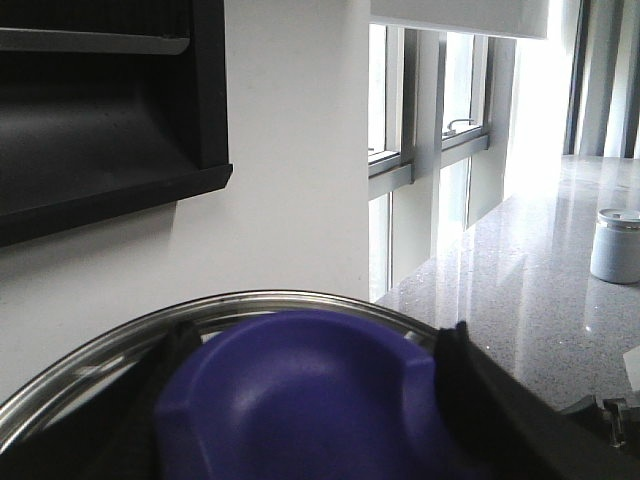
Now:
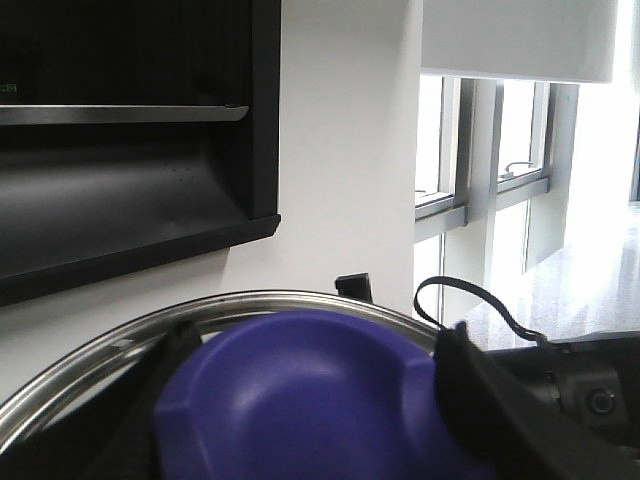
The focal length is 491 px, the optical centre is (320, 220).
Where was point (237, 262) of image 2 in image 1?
[186, 218]
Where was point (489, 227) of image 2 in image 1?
[435, 184]
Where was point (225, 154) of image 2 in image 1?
[166, 95]
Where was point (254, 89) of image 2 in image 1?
[196, 17]
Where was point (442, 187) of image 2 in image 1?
[389, 145]
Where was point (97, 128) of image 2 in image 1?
[10, 61]
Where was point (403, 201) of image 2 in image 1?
[357, 154]
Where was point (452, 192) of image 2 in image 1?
[398, 150]
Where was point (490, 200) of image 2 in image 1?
[435, 157]
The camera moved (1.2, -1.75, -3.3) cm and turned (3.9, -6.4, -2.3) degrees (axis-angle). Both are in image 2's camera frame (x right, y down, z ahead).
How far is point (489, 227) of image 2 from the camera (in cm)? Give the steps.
Match in image 1: (435, 184)
Lens distortion: small
With the camera's turn undone = (435, 184) rotated by (-3.9, 6.4, 2.3) degrees = (495, 223)
Shift in x = 495 − 489 = 6 px, too small to triangulate
Estimated depth ≈ 168.1 cm
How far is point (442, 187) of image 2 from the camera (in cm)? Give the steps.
Match in image 1: (389, 145)
Lens distortion: small
With the camera's turn undone = (389, 145) rotated by (-3.9, 6.4, 2.3) degrees = (448, 182)
Shift in x = 448 − 442 = 6 px, too small to triangulate
Estimated depth ≈ 168.1 cm
